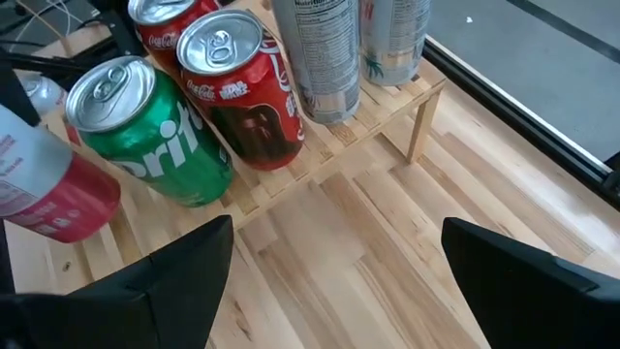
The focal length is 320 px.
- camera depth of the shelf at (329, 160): 11.3 in.
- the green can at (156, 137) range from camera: 7.3 in.
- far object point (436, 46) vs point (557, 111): Point (557, 111).
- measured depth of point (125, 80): 7.1 in.
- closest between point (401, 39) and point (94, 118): Point (94, 118).
